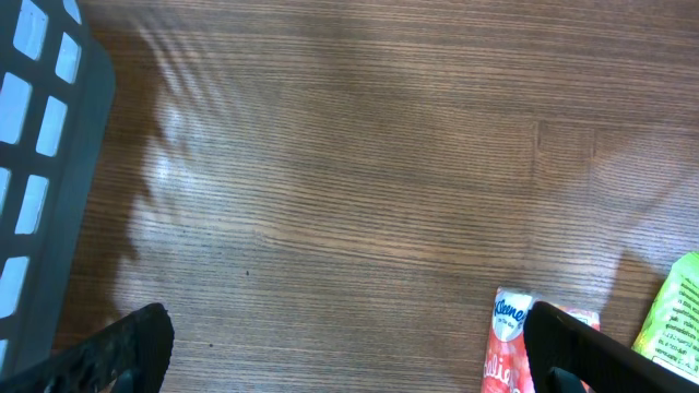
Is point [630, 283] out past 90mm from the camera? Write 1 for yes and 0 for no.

1

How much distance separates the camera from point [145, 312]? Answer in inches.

Approximately 3.3in.

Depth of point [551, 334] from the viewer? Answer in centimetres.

Maybe 8.4cm.

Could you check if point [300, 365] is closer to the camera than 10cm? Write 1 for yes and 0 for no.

0

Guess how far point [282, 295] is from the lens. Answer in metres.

Roughly 0.207m from the viewpoint.

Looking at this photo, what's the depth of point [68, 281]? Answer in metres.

Depth: 0.206m.

